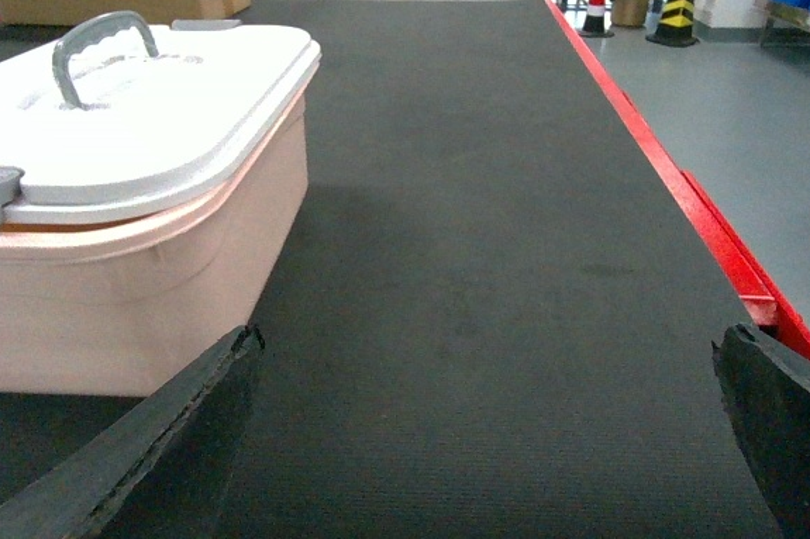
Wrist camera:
How far should the hand move laterally to line up with the grey arched handle at (104, 26)?
(a) left by 240 millimeters (b) right by 240 millimeters
Answer:
(a) left by 240 millimeters
how far till the fingertips are even with the grey arched handle at (104, 26)
(a) 1183 millimeters (b) 613 millimeters (c) 165 millimeters (d) 318 millimeters
Answer:
(d) 318 millimeters
